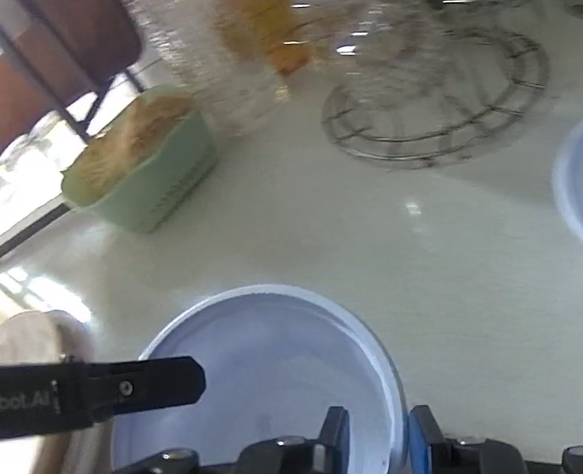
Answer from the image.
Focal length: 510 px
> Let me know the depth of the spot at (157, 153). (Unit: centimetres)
Approximately 37.3 cm.
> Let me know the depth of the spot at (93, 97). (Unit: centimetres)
Approximately 52.7 cm.
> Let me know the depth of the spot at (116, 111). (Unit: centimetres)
Approximately 54.4 cm.
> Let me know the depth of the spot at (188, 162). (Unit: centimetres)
Approximately 40.6 cm.
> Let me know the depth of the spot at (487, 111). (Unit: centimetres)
Approximately 31.0 cm.
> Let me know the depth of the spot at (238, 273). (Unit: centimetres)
Approximately 33.7 cm.
